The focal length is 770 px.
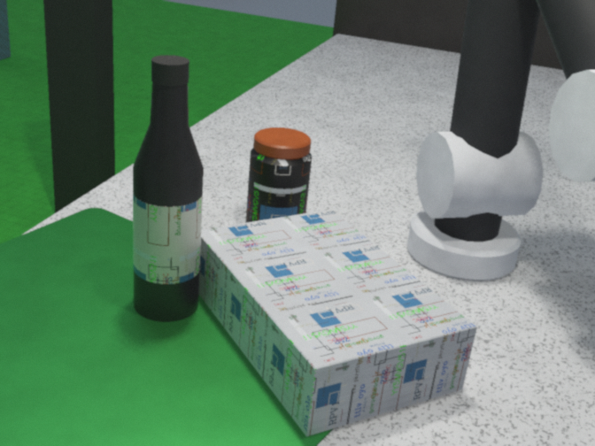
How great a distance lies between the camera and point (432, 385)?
0.618m

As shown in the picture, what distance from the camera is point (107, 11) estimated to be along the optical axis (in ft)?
6.737

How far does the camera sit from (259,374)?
631 mm

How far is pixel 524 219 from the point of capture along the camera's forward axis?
0.963 meters

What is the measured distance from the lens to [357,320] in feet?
1.977

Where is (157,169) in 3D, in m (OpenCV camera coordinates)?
(-0.115, -0.044, 0.624)

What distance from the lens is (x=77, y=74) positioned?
2.090m

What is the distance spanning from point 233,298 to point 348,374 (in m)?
0.140

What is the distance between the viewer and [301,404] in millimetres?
570

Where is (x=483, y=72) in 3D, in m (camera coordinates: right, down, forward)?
(0.180, -0.146, 0.749)

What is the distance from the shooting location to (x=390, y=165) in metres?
1.083

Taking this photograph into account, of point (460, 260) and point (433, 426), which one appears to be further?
point (460, 260)

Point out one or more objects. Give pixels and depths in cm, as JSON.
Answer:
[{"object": "jar", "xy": [278, 174], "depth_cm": 79.6}, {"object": "bottle", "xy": [167, 201], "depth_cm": 63.3}, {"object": "box", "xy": [331, 319], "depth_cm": 60.1}]

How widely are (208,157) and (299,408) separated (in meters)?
0.541

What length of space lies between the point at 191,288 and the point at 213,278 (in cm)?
2.2

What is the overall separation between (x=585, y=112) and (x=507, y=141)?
0.150 m

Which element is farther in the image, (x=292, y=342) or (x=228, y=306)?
(x=228, y=306)
